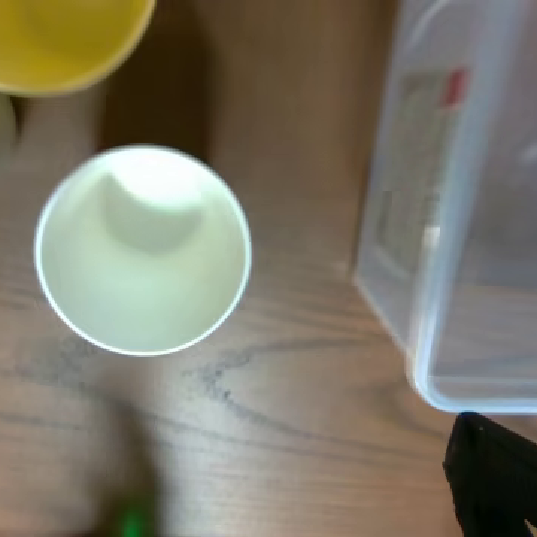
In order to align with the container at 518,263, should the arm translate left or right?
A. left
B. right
B
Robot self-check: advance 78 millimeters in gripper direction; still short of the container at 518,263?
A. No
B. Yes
B
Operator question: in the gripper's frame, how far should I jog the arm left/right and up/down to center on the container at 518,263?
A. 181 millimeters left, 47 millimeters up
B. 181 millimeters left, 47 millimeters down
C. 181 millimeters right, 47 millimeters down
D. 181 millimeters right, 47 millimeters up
C
